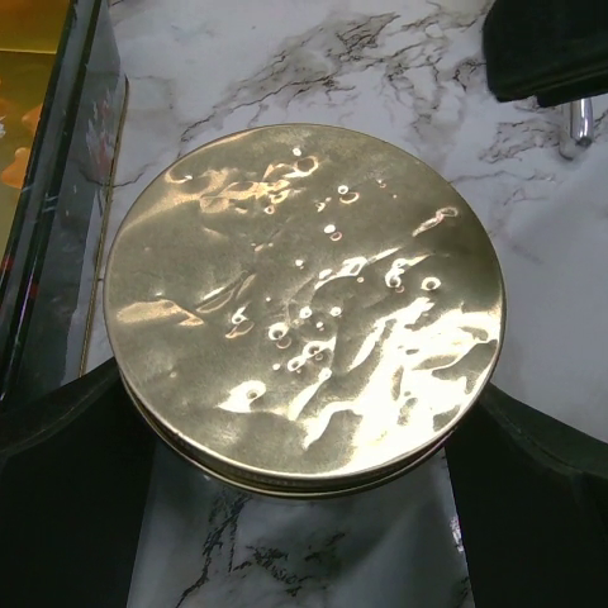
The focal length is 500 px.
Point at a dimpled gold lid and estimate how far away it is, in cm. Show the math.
Location: (305, 288)
Edge pixels: (121, 369), (490, 246)
Size in the image = sqrt((490 - 121)**2 + (369 - 246)**2) = 389 px
True size ~ 7.9 cm
Depth = focal length * true size / size in the image = 500 * 7.9 / 389 = 10.2 cm
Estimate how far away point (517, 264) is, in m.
0.19
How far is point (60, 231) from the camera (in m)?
0.13
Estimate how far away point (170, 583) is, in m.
0.13
